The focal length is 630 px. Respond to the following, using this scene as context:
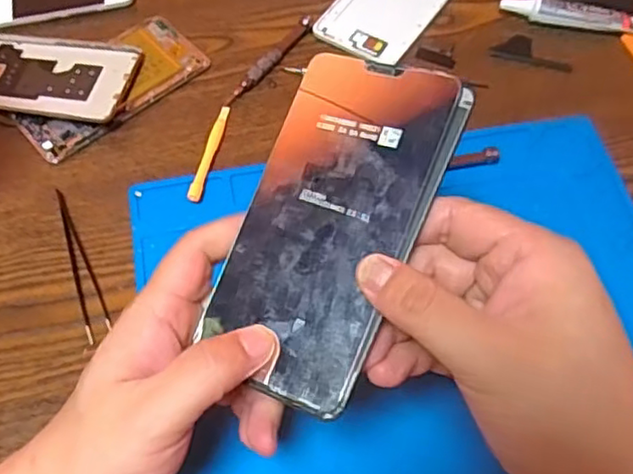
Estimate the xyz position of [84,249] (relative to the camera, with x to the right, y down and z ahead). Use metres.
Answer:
(-0.152, 0.009, 0.399)

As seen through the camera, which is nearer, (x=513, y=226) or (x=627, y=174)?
(x=513, y=226)

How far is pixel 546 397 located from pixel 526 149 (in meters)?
0.265

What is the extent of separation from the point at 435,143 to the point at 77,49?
32.2 centimetres

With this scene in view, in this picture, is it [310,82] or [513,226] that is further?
[310,82]

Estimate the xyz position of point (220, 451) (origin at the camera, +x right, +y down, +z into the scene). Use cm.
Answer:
(-5.4, 11.8, 33.5)

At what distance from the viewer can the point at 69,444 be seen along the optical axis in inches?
9.45

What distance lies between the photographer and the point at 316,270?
0.267 metres

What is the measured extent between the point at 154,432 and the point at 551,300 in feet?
0.502

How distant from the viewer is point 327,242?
270mm

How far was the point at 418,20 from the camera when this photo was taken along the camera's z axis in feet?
1.680

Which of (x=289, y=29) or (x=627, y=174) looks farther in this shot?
(x=289, y=29)

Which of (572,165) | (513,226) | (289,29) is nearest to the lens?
(513,226)

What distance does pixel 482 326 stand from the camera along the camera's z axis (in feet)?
0.749

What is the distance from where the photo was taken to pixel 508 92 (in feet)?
1.579

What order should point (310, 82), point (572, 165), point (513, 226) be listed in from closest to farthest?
point (513, 226) → point (310, 82) → point (572, 165)

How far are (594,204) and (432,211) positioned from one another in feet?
0.690

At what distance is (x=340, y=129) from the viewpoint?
0.934 feet

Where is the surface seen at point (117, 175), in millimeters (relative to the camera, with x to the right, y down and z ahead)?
(-140, -42, 433)

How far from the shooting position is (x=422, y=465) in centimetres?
34.2

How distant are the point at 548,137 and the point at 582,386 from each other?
273 mm

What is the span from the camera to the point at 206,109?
0.462m

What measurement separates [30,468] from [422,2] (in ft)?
1.442
